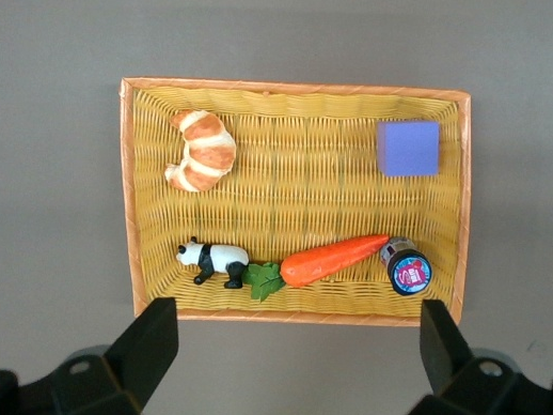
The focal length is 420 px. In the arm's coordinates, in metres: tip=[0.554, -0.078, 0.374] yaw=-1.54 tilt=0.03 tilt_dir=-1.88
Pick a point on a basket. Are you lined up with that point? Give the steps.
Basket: pixel (305, 186)
Going straight down, the gripper lands at: (310, 187)
Offset right in the image ≈ -0.005 m
Offset up in the image ≈ 0.002 m
Image right, in the arm's axes = (cos(yaw), sin(yaw)) = (cos(-1.54), sin(-1.54)) = (0.031, -1.000)
Image up, in the arm's axes = (-sin(yaw), cos(yaw)) = (1.000, 0.031)
Move = offset right · image right + offset up · image up = -0.005 · (0.031, -1.000) + 0.002 · (1.000, 0.031) = (0.002, 0.005) m
Goal = tip + move = (0.554, -0.078) + (0.002, 0.005) = (0.556, -0.073) m
Length of the move = √(0.002² + 0.005²) = 0.005 m
Lined up (within 0.02 m)? 0.005 < 0.02, so yes
